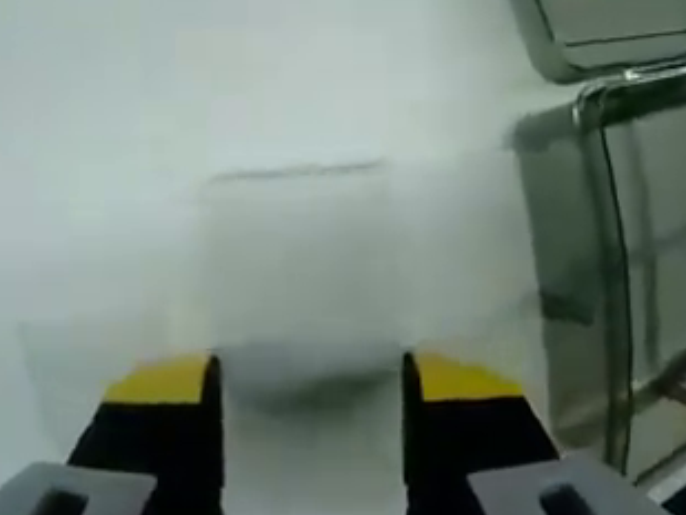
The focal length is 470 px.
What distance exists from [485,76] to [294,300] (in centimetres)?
9.0

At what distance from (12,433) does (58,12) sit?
0.15m

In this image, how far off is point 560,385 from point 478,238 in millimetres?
59

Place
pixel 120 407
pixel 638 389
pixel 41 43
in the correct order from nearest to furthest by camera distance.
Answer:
pixel 120 407 < pixel 41 43 < pixel 638 389

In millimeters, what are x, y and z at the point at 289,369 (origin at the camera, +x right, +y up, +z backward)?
(-15, -34, -138)

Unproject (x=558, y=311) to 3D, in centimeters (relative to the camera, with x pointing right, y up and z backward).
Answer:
(6.6, -1.9, -13.5)

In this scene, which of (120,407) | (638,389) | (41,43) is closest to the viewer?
(120,407)

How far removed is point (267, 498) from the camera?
0.470 feet

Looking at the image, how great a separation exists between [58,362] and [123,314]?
31 mm

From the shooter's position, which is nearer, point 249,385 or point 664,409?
point 249,385

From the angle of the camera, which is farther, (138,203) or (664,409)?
(664,409)

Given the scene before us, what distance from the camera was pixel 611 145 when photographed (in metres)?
0.14

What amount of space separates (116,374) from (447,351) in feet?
0.33

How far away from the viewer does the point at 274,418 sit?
0.458 feet

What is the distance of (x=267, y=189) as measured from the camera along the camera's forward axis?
131mm

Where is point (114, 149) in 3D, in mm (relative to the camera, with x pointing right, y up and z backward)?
(-67, 29, -124)

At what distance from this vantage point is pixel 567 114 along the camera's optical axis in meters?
0.10

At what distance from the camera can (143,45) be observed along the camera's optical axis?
0.396 ft

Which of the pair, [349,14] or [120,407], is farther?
[349,14]

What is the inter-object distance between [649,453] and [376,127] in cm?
18.6

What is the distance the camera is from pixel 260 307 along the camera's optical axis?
0.442 ft

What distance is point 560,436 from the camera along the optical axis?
14.7 cm

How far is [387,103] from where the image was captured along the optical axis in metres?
0.13
